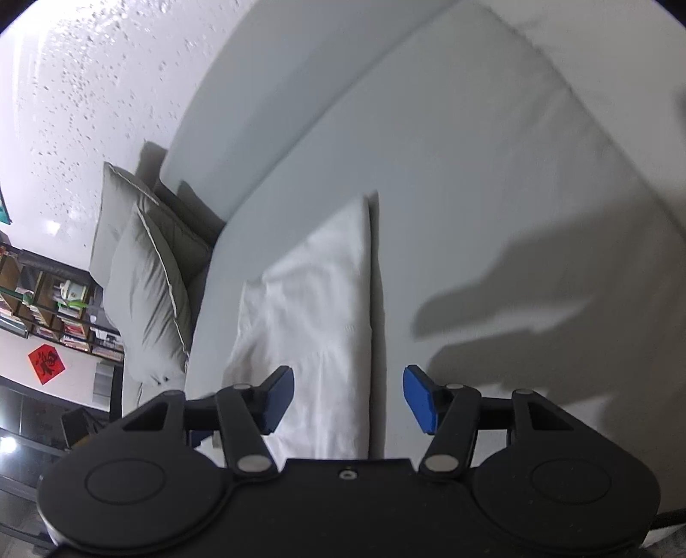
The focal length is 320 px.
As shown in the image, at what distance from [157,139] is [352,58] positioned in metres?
0.686

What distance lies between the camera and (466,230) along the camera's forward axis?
0.212 metres

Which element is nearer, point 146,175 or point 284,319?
point 284,319

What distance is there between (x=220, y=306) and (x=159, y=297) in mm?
287

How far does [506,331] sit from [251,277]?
0.424m

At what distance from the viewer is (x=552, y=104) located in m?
0.179

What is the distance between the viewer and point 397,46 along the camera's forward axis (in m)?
0.395

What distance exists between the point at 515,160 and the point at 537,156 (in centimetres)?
1.8

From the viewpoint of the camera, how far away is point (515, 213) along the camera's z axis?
0.185 metres

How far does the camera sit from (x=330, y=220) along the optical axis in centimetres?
34.8

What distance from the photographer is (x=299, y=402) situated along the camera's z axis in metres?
0.282

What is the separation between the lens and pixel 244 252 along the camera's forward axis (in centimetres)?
56.6

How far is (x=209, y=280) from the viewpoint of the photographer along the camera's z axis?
0.728 m

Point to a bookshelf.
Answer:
[46,308]

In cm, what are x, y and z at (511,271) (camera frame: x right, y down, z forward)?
(9.8, -1.4, 17.6)

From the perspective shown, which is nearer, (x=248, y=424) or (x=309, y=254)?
(x=248, y=424)

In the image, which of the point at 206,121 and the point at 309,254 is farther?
the point at 206,121

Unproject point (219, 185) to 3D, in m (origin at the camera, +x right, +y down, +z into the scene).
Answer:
(-0.342, -0.286, 0.744)
